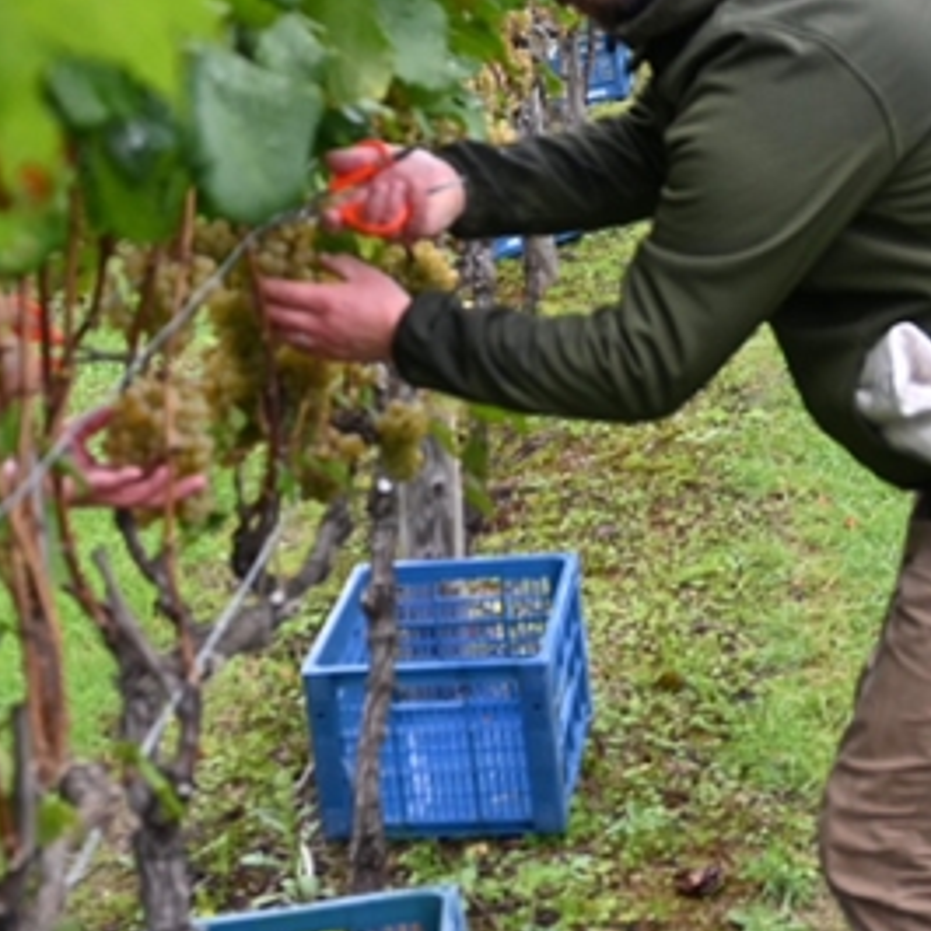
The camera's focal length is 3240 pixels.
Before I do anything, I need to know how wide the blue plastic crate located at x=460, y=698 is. approximately 0.40 m
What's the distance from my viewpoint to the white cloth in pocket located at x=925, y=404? approximately 2.74 m
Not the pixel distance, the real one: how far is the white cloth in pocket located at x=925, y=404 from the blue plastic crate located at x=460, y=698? approximately 1.45 m
